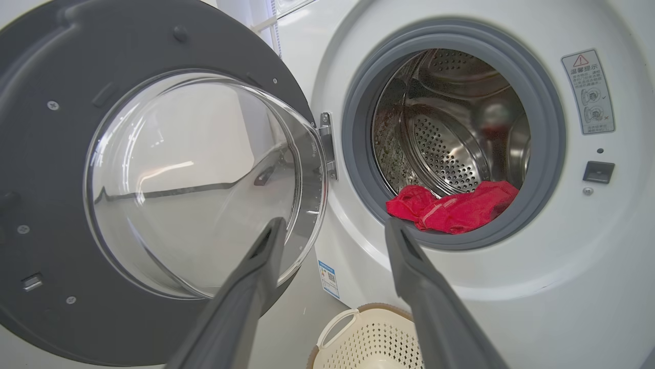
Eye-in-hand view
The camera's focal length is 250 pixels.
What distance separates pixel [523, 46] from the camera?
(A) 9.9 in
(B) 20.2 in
(A)

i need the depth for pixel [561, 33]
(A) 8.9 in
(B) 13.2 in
(A)

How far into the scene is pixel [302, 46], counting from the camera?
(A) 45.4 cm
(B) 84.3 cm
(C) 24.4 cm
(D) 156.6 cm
(A)

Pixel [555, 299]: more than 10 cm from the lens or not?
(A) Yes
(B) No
(A)

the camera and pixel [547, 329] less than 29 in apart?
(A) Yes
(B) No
(A)

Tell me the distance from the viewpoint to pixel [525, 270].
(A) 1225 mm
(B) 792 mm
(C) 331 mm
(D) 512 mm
(C)

